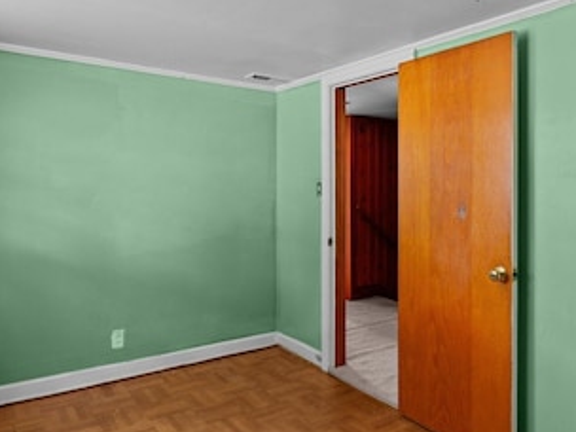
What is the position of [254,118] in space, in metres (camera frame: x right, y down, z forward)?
(-0.25, -0.83, 4.18)

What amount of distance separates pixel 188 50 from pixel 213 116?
0.82m

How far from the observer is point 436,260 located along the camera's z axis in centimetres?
264

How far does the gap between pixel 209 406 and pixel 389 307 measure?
9.29ft

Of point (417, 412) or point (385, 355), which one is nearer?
point (417, 412)

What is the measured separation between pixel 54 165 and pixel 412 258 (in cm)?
240

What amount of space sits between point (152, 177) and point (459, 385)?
2.53 metres

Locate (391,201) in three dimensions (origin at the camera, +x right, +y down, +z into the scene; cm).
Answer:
(132, -19, 601)

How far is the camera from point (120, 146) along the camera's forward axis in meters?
3.66

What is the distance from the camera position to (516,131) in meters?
2.18

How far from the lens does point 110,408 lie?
3.31 meters

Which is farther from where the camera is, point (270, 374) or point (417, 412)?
point (270, 374)

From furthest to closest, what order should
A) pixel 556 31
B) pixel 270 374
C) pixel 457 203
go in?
pixel 270 374, pixel 457 203, pixel 556 31

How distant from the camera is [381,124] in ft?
19.6

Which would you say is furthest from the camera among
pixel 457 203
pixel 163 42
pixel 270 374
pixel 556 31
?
pixel 270 374

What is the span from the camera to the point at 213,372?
381cm

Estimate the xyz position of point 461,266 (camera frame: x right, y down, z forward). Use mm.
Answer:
(916, 259, 2489)

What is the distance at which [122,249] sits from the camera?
3.71 metres

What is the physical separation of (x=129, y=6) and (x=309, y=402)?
8.18ft

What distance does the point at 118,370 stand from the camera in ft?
12.2

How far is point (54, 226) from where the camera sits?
3500 millimetres

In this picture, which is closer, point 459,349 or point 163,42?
point 459,349

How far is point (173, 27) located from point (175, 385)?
92.2 inches
